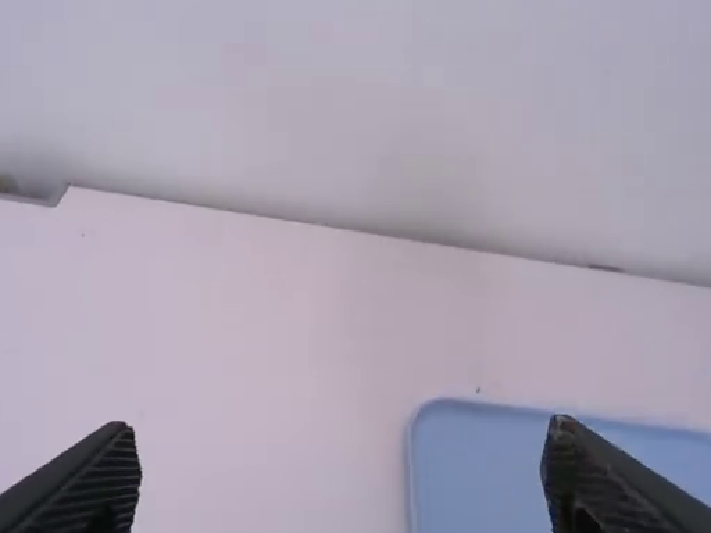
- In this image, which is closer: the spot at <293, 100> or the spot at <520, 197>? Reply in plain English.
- In the depth comparison of the spot at <293, 100> and the spot at <520, 197>, the closer one is the spot at <293, 100>.
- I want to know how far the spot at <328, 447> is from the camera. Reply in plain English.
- The distance between the camera and the spot at <328, 447> comes out to 38.1 centimetres.
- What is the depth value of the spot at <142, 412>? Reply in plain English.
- From the viewpoint of this photo, the spot at <142, 412> is 36.9 centimetres away.
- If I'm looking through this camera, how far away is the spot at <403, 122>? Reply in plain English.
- Seen from the camera, the spot at <403, 122> lies at a depth of 47.2 centimetres.
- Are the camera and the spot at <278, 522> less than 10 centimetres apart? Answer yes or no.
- No
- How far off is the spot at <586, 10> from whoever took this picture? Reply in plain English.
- The camera is separated from the spot at <586, 10> by 40.1 centimetres.
